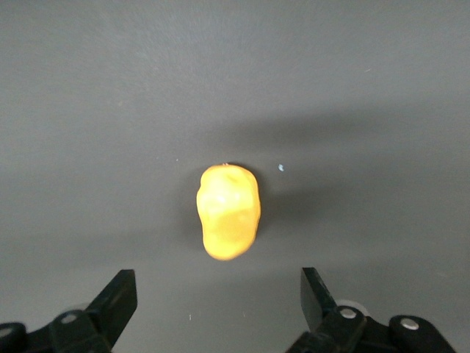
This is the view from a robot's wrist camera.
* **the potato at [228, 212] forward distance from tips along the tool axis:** 8.8 cm
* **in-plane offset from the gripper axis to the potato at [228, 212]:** right by 0.3 cm, up by 2.6 cm
